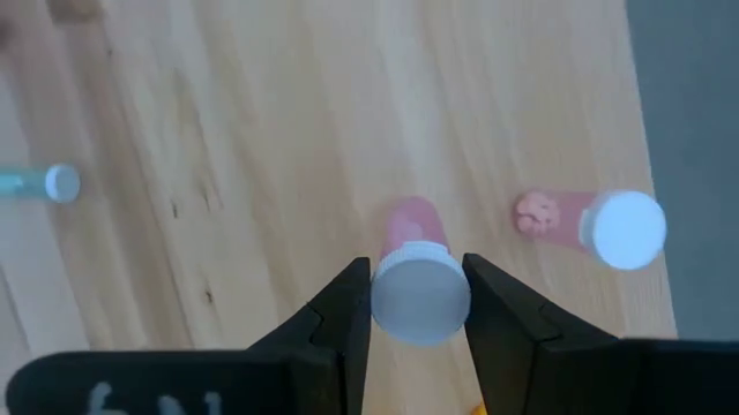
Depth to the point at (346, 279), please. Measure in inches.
3.5in
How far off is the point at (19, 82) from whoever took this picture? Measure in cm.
28.2cm
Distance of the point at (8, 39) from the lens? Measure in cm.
27.8cm
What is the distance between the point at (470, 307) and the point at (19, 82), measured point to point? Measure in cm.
37.0cm
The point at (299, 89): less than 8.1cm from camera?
No
